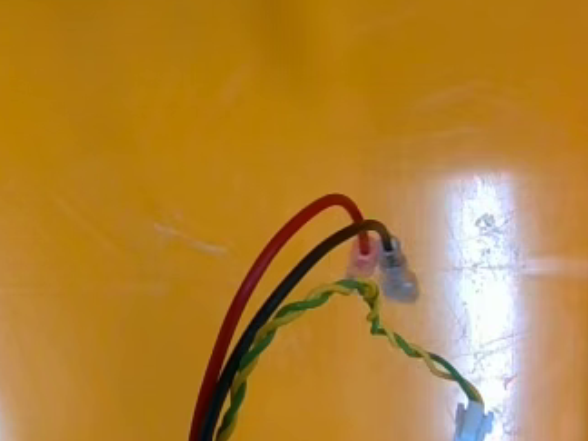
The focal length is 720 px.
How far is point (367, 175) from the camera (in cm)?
21.3
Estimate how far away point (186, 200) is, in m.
0.22
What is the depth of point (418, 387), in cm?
23.6
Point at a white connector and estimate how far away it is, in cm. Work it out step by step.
Location: (470, 427)
Edge pixels: (455, 425), (489, 432)
Span in pixels = √((489 - 455)² + (432 - 425)²) = 35 px
Actual span ≈ 1.1 cm
Depth = focal length × actual span / span in pixels = 720 × 1.1 / 35 = 22.6 cm
